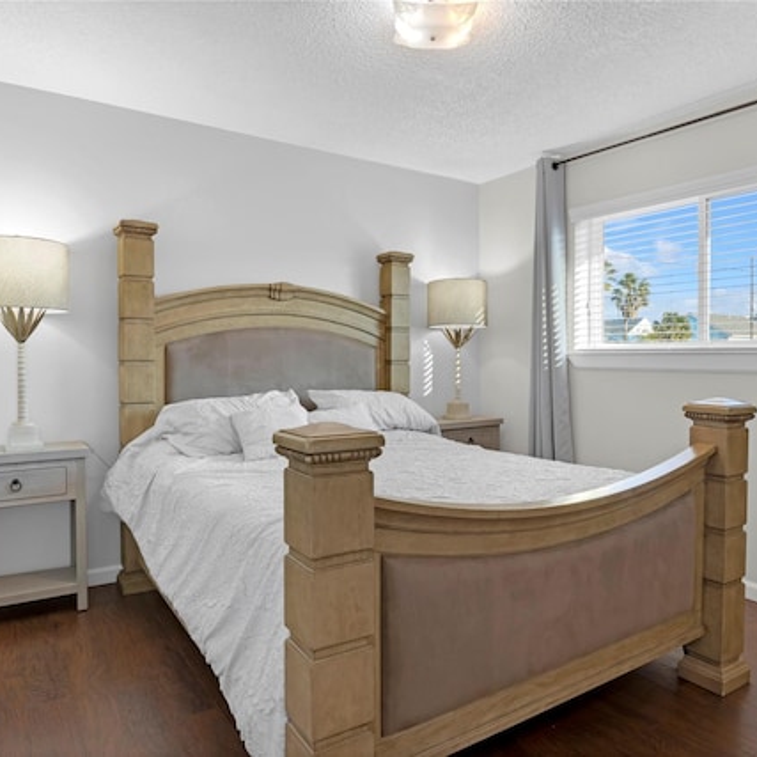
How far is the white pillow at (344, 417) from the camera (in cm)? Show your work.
Endpoints: (308, 418), (379, 427)
Real size ~ 36.3 cm
Size in the image = sqrt((379 - 308)**2 + (427 - 418)**2) = 72 px
Focal length ~ 670 px
Depth = focal length * real size / size in the image = 670 * 36.3 / 72 = 337.8 cm
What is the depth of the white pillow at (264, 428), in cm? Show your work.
Endpoints: (231, 422), (308, 422)
Real size ~ 33.9 cm
Size in the image = 308 - 231 = 77 px
Depth = focal length * real size / size in the image = 670 * 33.9 / 77 = 295.0 cm
